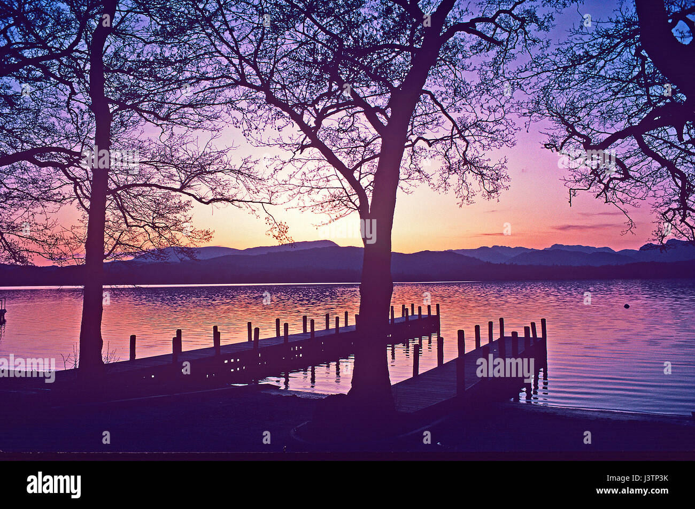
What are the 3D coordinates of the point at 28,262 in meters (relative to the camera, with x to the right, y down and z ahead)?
(-9.52, 0.23, 15.84)

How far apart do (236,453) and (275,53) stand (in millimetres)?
9933

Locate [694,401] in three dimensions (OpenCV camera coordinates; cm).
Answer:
(1500, 634, 2295)

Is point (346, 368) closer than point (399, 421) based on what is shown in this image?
No

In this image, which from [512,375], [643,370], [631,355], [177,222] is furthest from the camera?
[631,355]

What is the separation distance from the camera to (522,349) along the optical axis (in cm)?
2889

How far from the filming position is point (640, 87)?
1197 centimetres

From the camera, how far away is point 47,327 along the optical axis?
6075 centimetres

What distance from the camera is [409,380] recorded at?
1908 cm

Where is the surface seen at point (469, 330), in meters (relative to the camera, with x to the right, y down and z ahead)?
(12.11, 7.58, 52.88)

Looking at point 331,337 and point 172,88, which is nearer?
point 172,88

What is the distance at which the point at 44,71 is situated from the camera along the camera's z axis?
1459 centimetres

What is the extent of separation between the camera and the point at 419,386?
17.9 metres

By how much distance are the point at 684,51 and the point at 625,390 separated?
68.9ft

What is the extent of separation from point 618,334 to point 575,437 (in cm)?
4105

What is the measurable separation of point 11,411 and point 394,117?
38.2ft

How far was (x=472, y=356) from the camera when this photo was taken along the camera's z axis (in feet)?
84.7

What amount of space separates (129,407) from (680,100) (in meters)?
15.7

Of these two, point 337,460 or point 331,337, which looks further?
point 331,337

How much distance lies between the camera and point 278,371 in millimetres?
30047

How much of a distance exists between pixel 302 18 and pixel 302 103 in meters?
1.83

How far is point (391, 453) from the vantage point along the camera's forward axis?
4793 mm

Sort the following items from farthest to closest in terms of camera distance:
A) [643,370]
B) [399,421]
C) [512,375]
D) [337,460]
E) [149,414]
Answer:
[643,370] → [512,375] → [149,414] → [399,421] → [337,460]
